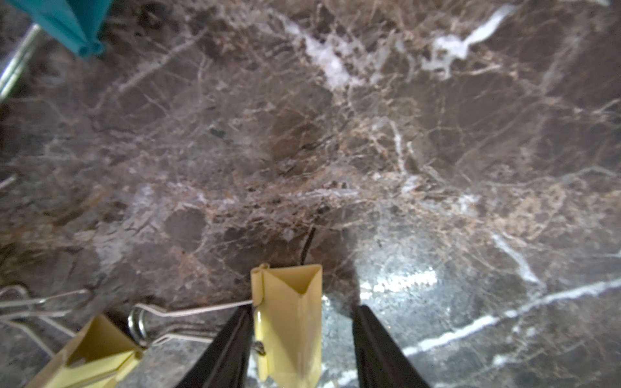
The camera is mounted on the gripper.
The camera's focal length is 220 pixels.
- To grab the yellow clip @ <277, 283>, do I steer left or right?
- left
